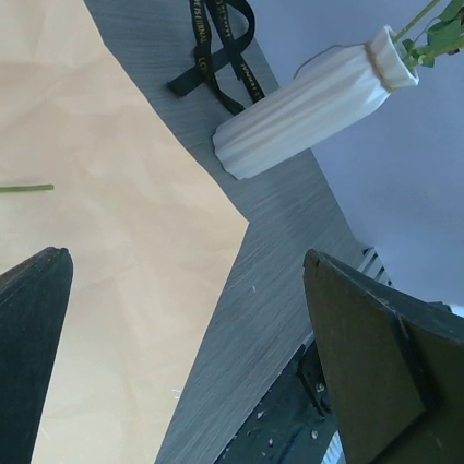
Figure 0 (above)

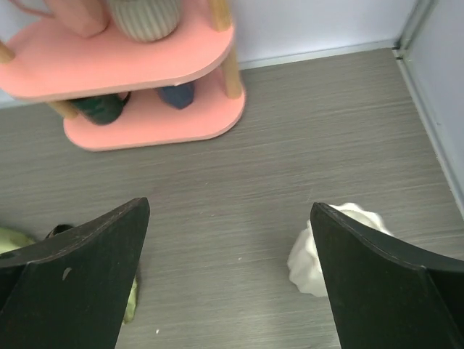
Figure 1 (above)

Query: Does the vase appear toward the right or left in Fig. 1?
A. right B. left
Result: B. left
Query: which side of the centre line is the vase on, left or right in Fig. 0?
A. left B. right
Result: B. right
